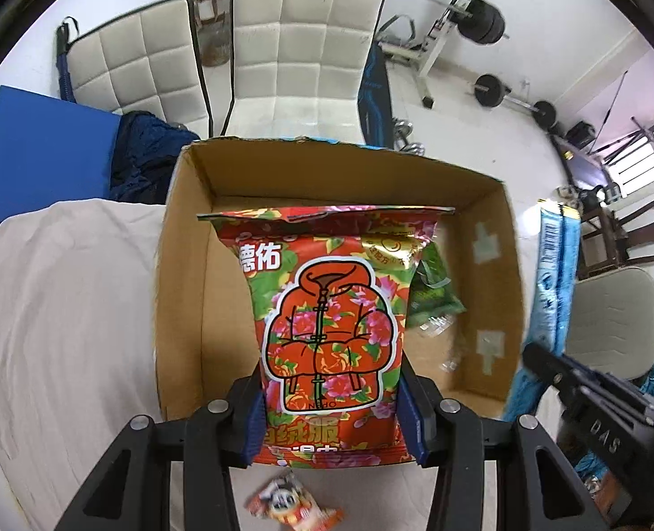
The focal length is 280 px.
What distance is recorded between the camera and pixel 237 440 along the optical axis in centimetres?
6.2

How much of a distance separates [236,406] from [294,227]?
6.0cm

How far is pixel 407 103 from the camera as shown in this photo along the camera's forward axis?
143.4 centimetres

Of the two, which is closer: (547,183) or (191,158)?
(191,158)

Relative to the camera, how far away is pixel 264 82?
698 millimetres

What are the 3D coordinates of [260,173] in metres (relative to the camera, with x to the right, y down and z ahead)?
(-0.069, -0.094, 0.265)

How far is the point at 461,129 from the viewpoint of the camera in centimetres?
147.2

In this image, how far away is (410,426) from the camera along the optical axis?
7.2cm

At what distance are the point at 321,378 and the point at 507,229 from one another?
0.28 meters

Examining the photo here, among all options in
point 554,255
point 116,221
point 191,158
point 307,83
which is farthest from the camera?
point 307,83

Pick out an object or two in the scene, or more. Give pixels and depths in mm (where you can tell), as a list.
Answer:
- open cardboard box [182, 263]: 224 mm
- blue packet [556, 277]: 131 mm
- beige cloth [61, 317]
- green packet [433, 286]: 276 mm
- blue mat [39, 152]
- red flowered snack bag [330, 317]: 87 mm

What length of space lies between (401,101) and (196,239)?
164.1 cm

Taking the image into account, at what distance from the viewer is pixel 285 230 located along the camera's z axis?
0.293ft

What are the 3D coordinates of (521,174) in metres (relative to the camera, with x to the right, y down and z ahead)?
(1.361, -0.669, 1.504)

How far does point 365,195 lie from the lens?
1.031 ft

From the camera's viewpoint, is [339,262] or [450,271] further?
[450,271]

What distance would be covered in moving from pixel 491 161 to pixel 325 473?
6.042ft

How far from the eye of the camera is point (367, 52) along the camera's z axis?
0.63 meters
